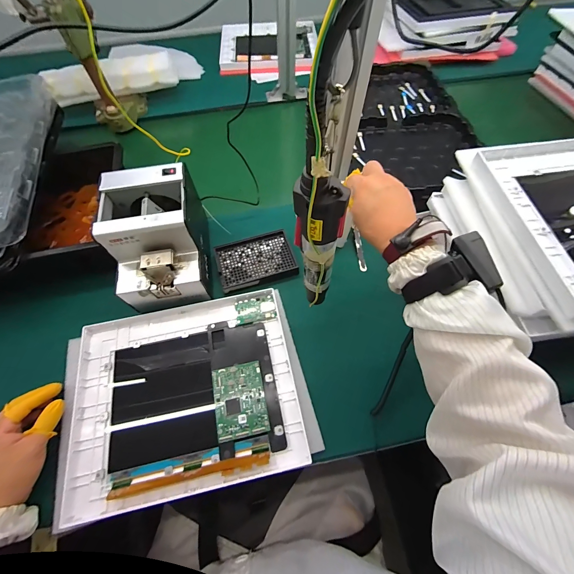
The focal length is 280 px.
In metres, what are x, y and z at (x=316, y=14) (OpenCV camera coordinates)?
(0.068, -0.628, 0.643)

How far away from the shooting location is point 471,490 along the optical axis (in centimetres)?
20.4

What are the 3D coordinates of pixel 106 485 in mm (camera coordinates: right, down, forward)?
(-235, 258, 364)

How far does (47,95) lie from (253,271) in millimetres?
630

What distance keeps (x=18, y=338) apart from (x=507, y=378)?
2.988 ft

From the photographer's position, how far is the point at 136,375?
134.9 cm

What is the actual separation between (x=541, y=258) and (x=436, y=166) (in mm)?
349

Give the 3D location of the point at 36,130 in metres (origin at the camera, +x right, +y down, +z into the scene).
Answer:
(-0.482, -0.302, 0.537)

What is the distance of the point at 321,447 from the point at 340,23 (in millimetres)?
419

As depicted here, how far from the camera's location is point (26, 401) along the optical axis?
1.279ft

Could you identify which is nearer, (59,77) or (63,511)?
(63,511)

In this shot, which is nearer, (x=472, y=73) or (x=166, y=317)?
(x=166, y=317)

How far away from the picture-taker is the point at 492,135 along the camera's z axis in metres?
0.971

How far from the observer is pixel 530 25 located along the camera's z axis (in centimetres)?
78.6

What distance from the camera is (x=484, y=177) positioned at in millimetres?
398

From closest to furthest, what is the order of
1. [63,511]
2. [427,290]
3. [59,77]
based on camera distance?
[427,290] < [63,511] < [59,77]

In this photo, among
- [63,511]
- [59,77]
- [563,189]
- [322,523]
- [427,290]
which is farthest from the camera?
[563,189]

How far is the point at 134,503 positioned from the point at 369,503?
45.0cm

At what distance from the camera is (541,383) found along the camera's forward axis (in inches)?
9.43

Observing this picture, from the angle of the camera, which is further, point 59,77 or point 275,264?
point 59,77

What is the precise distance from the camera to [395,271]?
0.322m

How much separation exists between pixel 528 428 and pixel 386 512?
49.5 cm

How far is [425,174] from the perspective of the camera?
58.9 cm
